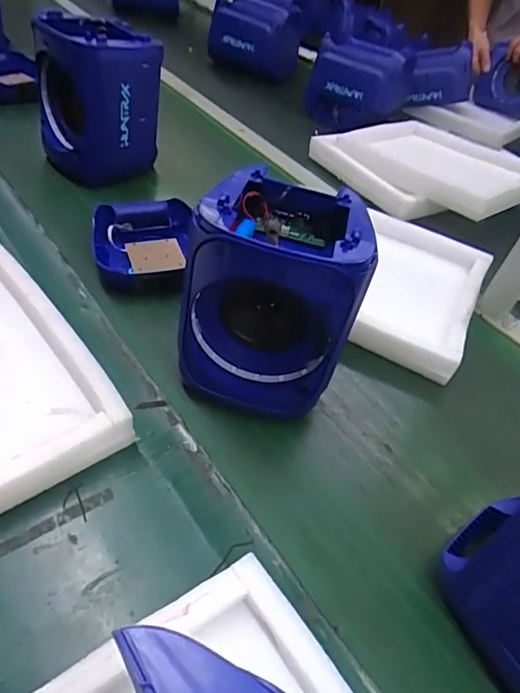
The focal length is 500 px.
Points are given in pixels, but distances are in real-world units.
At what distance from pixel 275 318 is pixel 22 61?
3.135 ft

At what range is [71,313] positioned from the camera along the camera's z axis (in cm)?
61.6

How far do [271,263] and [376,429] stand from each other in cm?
26.4

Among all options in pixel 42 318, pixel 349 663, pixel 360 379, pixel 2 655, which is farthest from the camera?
pixel 360 379

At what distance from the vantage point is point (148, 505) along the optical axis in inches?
17.98

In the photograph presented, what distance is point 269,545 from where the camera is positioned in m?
0.449

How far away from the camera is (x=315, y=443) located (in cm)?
56.2

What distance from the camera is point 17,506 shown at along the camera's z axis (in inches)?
17.17

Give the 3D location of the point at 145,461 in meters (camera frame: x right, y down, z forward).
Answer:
(-0.112, 0.113, 0.487)

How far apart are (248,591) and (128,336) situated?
371 mm

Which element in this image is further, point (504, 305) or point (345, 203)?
point (504, 305)

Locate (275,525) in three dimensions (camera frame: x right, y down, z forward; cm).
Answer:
(1.5, 17.6, 48.6)

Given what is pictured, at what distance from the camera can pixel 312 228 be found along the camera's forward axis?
553 mm

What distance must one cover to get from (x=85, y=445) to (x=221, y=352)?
6.72 inches

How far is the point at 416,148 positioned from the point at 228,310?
0.892 metres

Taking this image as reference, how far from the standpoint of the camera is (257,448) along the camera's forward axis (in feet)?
1.793

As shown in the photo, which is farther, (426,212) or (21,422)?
(426,212)

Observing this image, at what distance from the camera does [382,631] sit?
1.427 ft

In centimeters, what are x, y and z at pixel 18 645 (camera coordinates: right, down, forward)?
(-17.7, 22.0, 36.4)

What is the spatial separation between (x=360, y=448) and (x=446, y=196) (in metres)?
0.576

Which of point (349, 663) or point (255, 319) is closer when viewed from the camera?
point (349, 663)

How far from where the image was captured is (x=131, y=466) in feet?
1.579

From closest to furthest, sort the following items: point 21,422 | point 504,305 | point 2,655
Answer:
point 2,655, point 21,422, point 504,305
